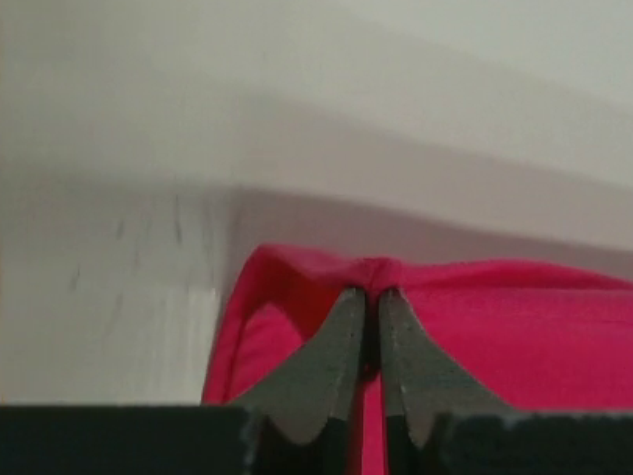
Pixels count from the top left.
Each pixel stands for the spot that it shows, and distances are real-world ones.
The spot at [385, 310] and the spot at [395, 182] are 13cm apart.
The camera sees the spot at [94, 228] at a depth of 22cm.
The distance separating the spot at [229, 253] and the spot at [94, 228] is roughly 5cm.
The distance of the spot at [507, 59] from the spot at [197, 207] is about 15cm.
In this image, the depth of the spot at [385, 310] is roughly 13cm.
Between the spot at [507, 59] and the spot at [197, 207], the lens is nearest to the spot at [197, 207].
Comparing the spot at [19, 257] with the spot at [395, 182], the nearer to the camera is the spot at [19, 257].
